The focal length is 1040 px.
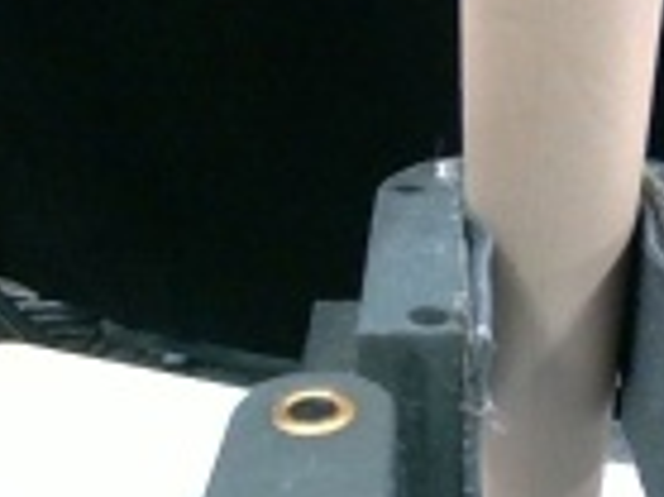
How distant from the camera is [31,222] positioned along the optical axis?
5.261 ft

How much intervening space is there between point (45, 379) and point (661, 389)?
57.8 cm

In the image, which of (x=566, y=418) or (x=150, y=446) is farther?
(x=150, y=446)

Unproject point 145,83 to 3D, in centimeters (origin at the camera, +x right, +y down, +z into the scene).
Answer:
(-24.1, -21.9, 139.7)

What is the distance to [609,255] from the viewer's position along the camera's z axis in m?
0.10

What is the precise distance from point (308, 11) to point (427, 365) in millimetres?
1209

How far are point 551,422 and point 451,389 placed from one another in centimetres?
3.2

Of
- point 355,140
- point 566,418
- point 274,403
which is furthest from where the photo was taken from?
point 355,140

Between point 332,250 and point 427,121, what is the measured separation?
0.25 metres

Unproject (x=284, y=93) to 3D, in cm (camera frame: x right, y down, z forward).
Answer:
(-5.7, -19.7, 132.1)

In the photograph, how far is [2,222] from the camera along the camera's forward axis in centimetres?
162.5

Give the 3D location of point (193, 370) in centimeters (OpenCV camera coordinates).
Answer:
(-20.0, 17.9, 160.3)

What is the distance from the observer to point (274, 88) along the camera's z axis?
1323 mm

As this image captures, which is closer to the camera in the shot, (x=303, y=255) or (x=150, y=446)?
(x=150, y=446)

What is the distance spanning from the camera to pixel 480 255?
9.4 centimetres

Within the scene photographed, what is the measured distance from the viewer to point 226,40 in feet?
4.32

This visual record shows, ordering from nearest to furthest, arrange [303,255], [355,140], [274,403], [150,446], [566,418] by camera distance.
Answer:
[274,403] < [566,418] < [150,446] < [355,140] < [303,255]

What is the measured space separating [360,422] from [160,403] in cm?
54.7

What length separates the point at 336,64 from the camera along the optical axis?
4.169ft

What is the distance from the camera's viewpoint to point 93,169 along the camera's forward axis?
1.50 m

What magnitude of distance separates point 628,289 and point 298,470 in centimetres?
5.0

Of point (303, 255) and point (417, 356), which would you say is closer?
point (417, 356)

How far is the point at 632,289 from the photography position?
104 millimetres
